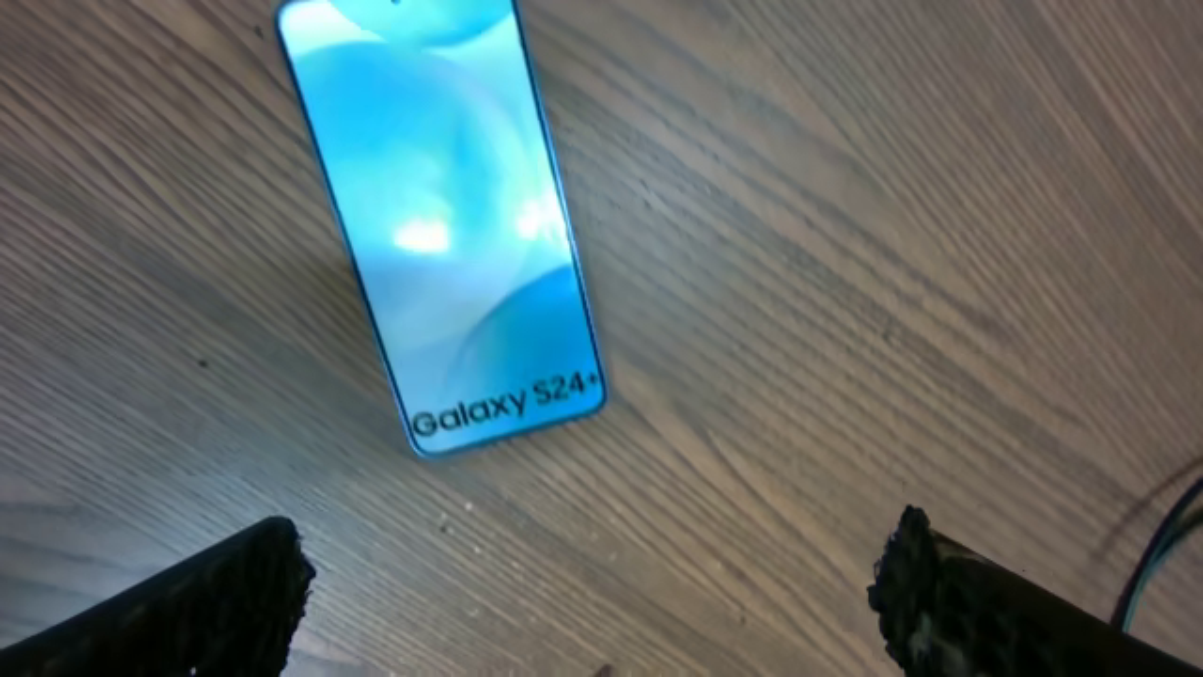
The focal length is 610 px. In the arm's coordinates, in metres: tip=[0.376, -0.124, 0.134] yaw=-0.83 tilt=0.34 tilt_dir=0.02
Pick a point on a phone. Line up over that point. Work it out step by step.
Phone: at (416, 85)
Going straight down, the gripper lands at: (518, 358)
Gap right in the image ≈ -0.032 m
Gap up in the image ≈ 0.092 m
Image right, in the arm's axes = (cos(yaw), sin(yaw)) = (cos(-0.83), sin(-0.83)) = (0.675, -0.738)
Image up, in the arm's axes = (-sin(yaw), cos(yaw)) = (0.738, 0.675)
Move = gap right · image right + gap up · image up = -0.032 · (0.675, -0.738) + 0.092 · (0.738, 0.675) = (0.046, 0.086) m
Target = tip + move = (0.376, -0.124) + (0.046, 0.086) = (0.422, -0.038) m
Distance to move = √(0.046² + 0.086²) = 0.098 m
Lined up before moving (within 0.02 m)? 0.098 ≥ 0.02, so no
